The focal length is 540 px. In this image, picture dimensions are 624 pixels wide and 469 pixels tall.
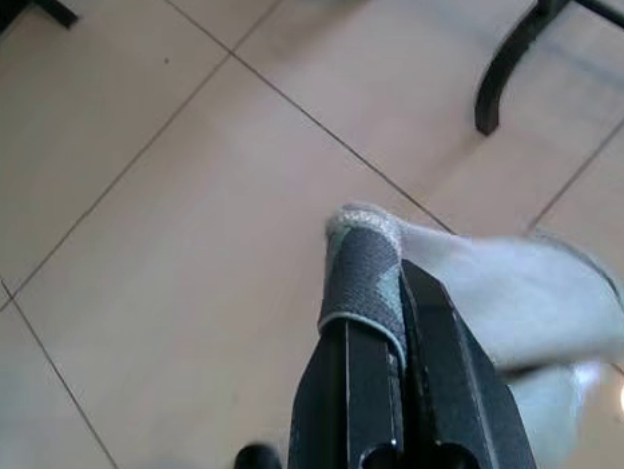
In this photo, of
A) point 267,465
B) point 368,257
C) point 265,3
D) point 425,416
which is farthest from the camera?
point 265,3

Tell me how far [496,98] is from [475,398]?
0.648m

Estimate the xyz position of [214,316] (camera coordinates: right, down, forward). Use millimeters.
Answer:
(-149, 124, 849)

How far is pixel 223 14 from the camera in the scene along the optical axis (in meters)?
0.993

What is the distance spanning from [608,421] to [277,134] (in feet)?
2.034

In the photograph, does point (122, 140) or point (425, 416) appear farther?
point (122, 140)

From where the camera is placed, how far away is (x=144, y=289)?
0.901 m

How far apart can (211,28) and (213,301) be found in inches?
19.81

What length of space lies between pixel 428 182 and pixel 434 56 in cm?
21.3

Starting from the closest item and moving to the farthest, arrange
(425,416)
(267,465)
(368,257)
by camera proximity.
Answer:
(425,416), (368,257), (267,465)

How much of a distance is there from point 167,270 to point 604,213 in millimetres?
655

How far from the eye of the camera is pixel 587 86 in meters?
0.739

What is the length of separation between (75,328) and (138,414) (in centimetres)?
19.0

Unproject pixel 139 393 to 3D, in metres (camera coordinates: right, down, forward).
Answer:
(-0.265, 0.245, 0.866)

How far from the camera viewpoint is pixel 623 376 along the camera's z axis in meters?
0.614

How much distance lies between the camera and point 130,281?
91.5 centimetres

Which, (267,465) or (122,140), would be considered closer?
(267,465)

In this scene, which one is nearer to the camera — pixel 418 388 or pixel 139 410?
pixel 418 388

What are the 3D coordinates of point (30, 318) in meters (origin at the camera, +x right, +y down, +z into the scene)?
(-0.483, 0.143, 0.964)

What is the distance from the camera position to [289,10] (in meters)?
0.945

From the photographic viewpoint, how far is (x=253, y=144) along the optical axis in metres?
0.905

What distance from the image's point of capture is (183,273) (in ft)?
2.902

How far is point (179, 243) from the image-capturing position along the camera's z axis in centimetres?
90.0
